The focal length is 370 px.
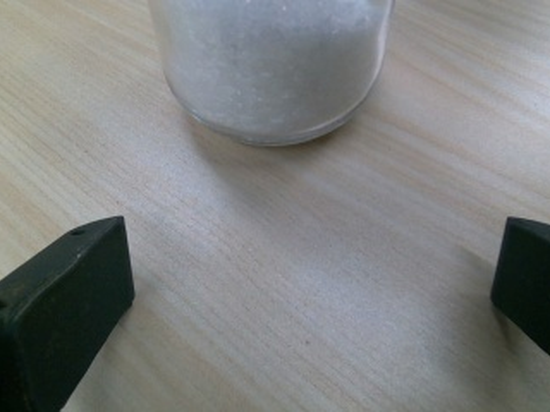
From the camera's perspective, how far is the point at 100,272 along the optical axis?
0.079m

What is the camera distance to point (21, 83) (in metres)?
0.161

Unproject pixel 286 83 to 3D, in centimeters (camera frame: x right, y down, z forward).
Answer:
(0.3, -3.7, 11.3)

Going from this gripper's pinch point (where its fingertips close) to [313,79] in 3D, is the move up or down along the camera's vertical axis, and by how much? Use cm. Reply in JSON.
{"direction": "up", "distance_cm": 4.5}

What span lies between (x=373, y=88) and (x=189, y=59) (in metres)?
0.084

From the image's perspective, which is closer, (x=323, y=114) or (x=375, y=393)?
(x=375, y=393)

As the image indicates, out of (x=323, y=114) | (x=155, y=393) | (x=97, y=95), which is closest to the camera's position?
(x=155, y=393)

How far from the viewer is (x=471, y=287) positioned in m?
0.121

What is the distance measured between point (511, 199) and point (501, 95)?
2.08 inches

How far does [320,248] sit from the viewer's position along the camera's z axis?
0.127m

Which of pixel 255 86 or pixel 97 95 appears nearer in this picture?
pixel 255 86

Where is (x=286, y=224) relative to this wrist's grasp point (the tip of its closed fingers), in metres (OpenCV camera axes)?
(-0.006, 0.000, 0.019)

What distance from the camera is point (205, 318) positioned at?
0.116 m

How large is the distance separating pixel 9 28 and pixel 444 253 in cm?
21.5

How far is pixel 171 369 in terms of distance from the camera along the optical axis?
109mm

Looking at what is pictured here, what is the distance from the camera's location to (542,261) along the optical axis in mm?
78

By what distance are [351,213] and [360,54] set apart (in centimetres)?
5.3

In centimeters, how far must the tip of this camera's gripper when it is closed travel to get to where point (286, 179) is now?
3.2

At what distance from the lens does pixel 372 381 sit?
0.108m

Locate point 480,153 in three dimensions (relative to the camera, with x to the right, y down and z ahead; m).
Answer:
(0.081, -0.021, 0.145)

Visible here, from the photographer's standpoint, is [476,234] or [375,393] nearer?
[375,393]

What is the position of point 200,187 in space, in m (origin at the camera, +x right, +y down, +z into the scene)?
(-0.027, -0.007, 0.137)

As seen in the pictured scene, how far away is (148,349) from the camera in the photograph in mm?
112

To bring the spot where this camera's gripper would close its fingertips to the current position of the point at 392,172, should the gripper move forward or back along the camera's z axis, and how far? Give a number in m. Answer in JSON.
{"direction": "forward", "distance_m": 0.029}

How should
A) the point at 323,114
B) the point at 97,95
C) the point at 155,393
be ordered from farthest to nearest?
1. the point at 97,95
2. the point at 323,114
3. the point at 155,393

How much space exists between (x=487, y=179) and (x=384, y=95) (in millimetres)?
54

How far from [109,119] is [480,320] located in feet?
0.505
